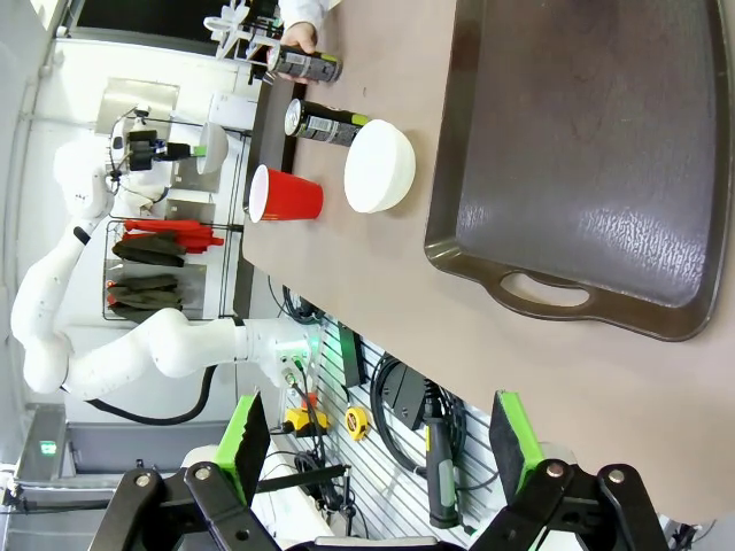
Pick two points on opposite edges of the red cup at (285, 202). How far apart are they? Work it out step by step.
Real span: about 7.7 cm
Opposite edges: (285, 173), (285, 219)
Span in pixels = 219 - 173 = 46 px
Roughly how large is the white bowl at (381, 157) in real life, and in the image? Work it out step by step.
Real span: about 10.5 cm
Opposite edges: (372, 213), (387, 123)
Span in pixels = sqrt((387 - 372)^2 + (213 - 123)^2) = 91 px
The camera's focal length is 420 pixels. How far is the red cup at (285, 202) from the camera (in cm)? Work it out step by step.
Depth = focal length * real span / span in pixels = 420 * 7.7 / 46 = 70.3 cm
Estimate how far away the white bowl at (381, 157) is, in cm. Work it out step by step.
Depth = focal length * real span / span in pixels = 420 * 10.5 / 91 = 48.5 cm
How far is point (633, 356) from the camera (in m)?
0.255
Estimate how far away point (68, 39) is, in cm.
270.5
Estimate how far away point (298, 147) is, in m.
0.826
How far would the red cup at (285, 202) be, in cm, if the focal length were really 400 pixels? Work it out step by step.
Depth = focal length * real span / span in pixels = 400 * 7.7 / 46 = 67.0 cm
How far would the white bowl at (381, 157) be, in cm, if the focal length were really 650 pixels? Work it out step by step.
Depth = focal length * real span / span in pixels = 650 * 10.5 / 91 = 75.0 cm
